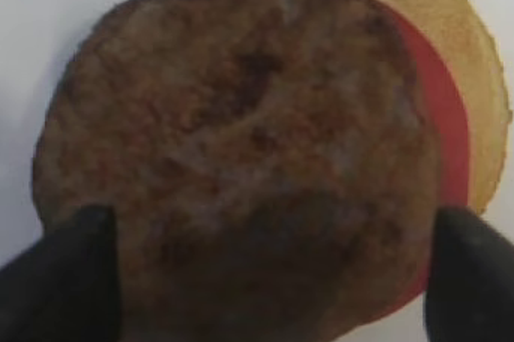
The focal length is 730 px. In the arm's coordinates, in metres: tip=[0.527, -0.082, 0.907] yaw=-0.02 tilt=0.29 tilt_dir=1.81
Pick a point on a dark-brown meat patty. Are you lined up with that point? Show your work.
Dark-brown meat patty: pixel (237, 164)
Spot straight below the gripper: (286, 211)
Offset right in the image ≈ -0.010 m
Offset up in the image ≈ 0.010 m
Image right, in the arm's axes = (cos(yaw), sin(yaw)) = (cos(-0.02), sin(-0.02)) = (1.000, -0.020)
Image up, in the arm's axes = (-sin(yaw), cos(yaw)) = (0.020, 1.000)
Move = offset right × image right + offset up × image up = -0.010 × (1.000, -0.020) + 0.010 × (0.020, 1.000) = (-0.010, 0.010) m
New position = tip + move = (0.527, -0.082) + (-0.010, 0.010) = (0.517, -0.072) m
Distance to move = √((-0.010)² + 0.010²) = 0.014 m
Lined up (within 0.02 m)? 0.014 < 0.02, so yes
